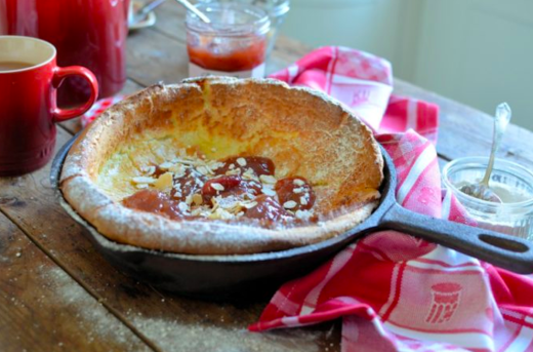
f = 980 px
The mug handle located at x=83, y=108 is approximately 38 mm in width.
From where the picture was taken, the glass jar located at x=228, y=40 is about 936 mm away.
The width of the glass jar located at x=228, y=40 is 77 mm.
